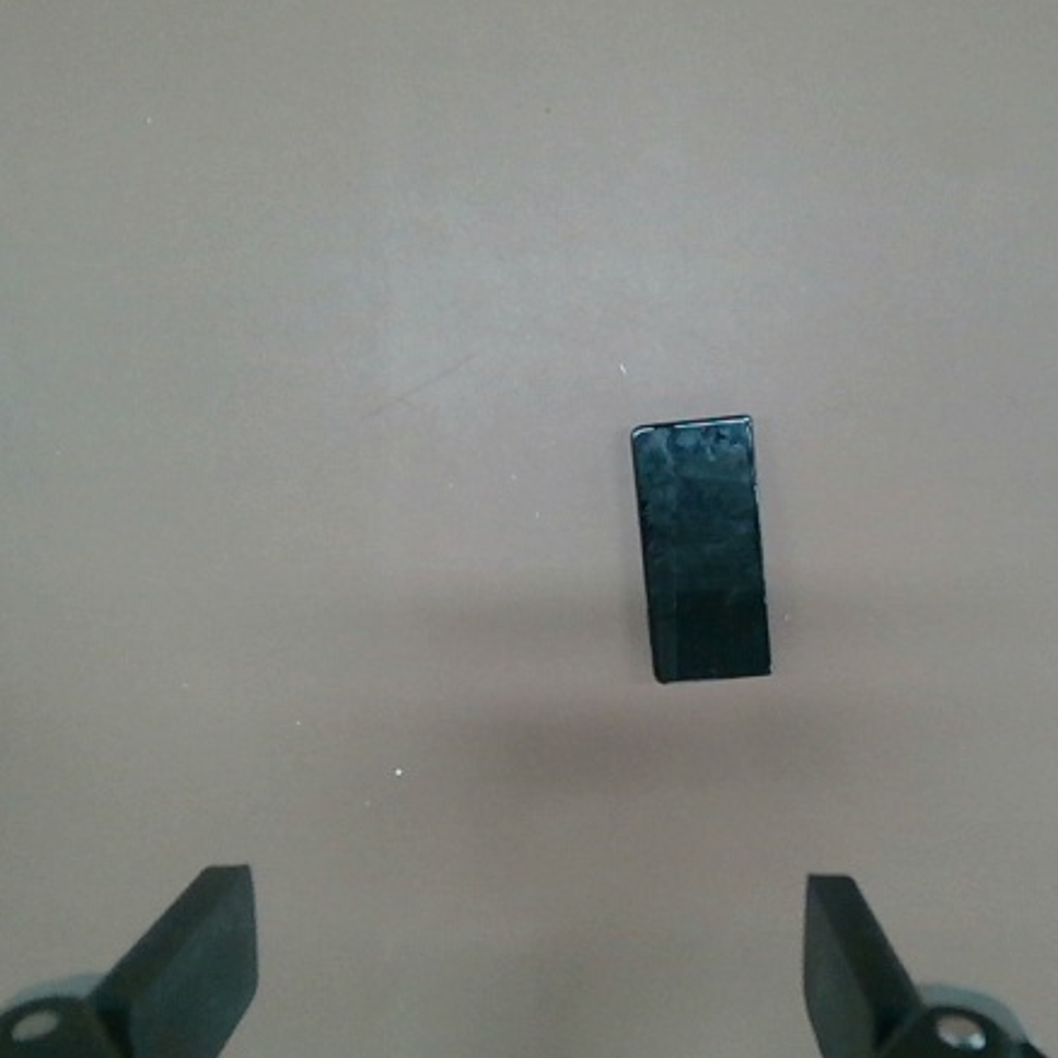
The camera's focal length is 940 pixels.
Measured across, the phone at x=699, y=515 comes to 7.0cm.
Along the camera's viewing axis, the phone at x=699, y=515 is 55.4cm out.
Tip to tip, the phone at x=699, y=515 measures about 15.3cm.
